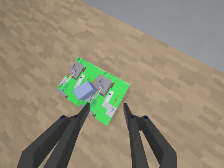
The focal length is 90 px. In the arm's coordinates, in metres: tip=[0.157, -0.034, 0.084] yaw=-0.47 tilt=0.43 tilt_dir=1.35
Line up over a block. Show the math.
Block: pixel (85, 90)
Spot straight below the gripper: (114, 104)
Gap right in the image ~ -0.080 m
Gap up in the image ~ 0.038 m
Image right, in the arm's axes = (cos(yaw), sin(yaw)) = (cos(-0.47), sin(-0.47)) = (0.892, -0.453)
Image up, in the arm's axes = (-sin(yaw), cos(yaw)) = (0.453, 0.892)
Move = gap right * image right + gap up * image up = -0.080 * (0.892, -0.453) + 0.038 * (0.453, 0.892) = (-0.054, 0.070) m
New position = tip + move = (0.157, -0.034) + (-0.054, 0.070) = (0.103, 0.036) m
Length of the move = sqrt((-0.054)**2 + 0.070**2) = 0.088 m
Lined up before the move (within 0.02 m)? 0.088 >= 0.02, so no
